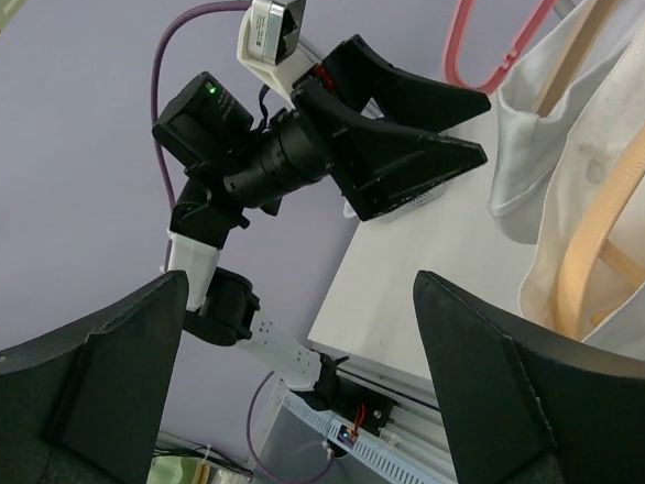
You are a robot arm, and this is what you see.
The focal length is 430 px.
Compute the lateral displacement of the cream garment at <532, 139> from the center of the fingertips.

129 millimetres to the right

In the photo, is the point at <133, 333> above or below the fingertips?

below

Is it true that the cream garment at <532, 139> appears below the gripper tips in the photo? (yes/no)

no

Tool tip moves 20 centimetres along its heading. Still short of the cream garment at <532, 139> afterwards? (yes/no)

no

